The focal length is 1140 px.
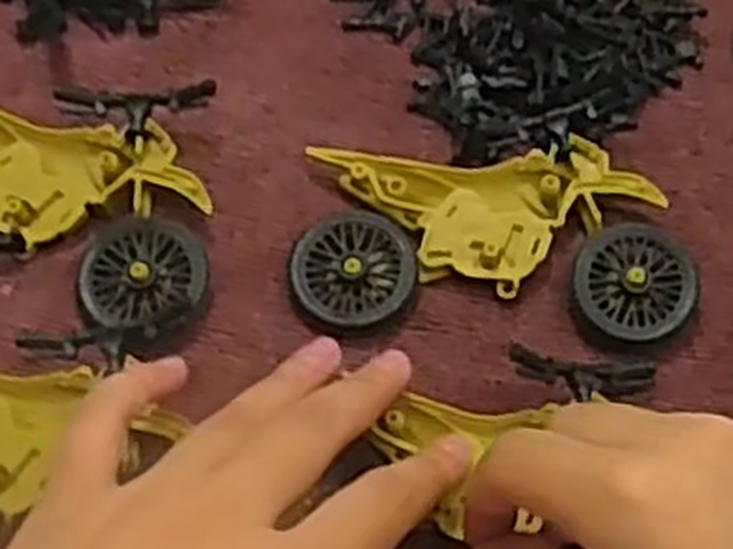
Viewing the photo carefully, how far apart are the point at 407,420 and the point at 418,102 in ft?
0.362

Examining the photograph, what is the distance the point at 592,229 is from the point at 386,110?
0.256 ft

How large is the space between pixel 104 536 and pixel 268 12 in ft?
0.664

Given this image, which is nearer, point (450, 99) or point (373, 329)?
point (373, 329)

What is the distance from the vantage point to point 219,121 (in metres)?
0.368

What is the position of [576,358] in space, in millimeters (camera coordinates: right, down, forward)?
(61, 25, 328)

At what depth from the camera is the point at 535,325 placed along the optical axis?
334 mm

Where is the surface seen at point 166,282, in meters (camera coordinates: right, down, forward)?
(-0.058, 0.003, 0.337)

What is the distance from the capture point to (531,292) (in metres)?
0.339

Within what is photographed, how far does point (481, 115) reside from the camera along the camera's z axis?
0.365 m

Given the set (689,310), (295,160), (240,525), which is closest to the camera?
(240,525)

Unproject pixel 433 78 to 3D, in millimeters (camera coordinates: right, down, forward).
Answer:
(22, -64, 374)

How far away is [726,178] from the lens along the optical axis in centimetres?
35.8

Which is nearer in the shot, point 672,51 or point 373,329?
point 373,329

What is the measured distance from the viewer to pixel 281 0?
0.391m

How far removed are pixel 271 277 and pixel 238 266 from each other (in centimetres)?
1.1

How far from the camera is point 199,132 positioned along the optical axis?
0.365 m

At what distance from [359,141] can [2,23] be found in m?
0.126

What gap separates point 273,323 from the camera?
342 mm

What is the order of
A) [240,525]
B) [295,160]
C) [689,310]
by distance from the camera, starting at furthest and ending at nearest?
[295,160], [689,310], [240,525]

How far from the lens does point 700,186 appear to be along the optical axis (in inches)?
14.05

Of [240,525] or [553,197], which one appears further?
[553,197]

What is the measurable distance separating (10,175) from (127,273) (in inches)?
2.02
